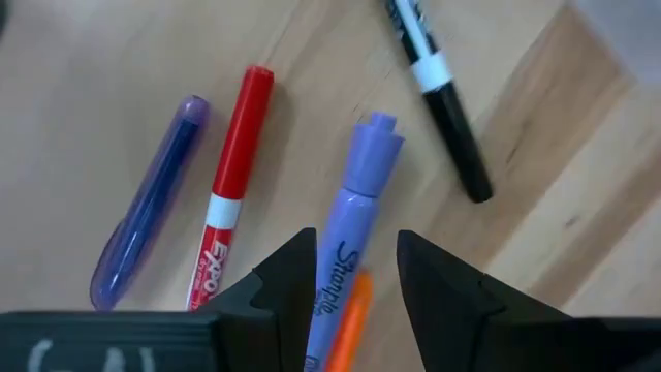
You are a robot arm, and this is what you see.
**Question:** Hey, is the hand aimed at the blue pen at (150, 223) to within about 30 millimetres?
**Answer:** Nope.

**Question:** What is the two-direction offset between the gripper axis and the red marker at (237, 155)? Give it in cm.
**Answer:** Go 4.4 centimetres left and 2.7 centimetres up.

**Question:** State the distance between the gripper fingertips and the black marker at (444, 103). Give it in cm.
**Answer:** Close to 5.8 centimetres.

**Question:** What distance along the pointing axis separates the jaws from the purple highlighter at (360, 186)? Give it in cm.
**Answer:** That'd be 1.5 centimetres.

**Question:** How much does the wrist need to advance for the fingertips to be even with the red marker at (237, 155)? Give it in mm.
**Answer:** Around 18 millimetres forward.

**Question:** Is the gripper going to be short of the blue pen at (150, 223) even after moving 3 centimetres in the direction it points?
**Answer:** Nope.

